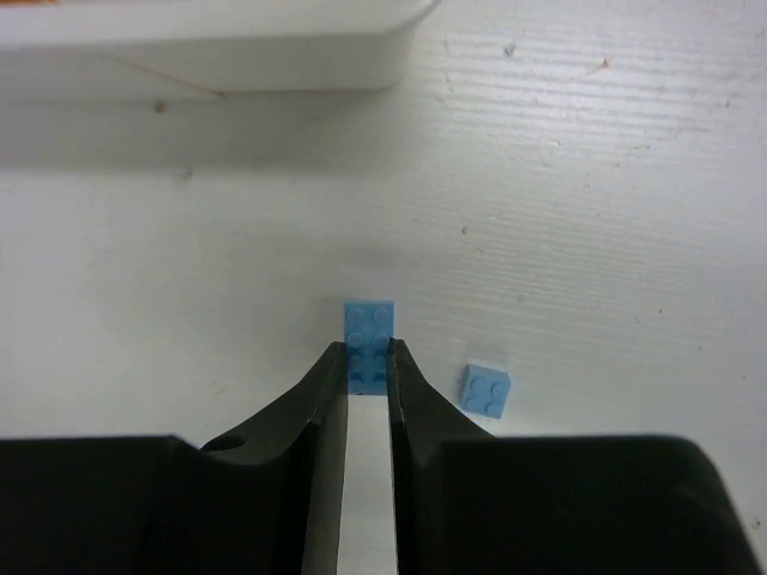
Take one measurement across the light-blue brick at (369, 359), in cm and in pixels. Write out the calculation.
Real size: about 3.0 cm
Edges: (369, 301), (369, 394)
Apparent size = 394 - 301 = 93 px
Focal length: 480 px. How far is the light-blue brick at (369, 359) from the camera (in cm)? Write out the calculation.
Distance from the camera = focal length * real size / apparent size = 480 * 3.0 / 93 = 15.5 cm
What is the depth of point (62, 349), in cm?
20.3
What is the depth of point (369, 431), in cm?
19.7
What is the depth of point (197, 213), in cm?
18.4
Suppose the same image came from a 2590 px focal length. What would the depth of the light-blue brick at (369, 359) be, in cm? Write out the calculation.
Distance from the camera = focal length * real size / apparent size = 2590 * 3.0 / 93 = 83.5 cm
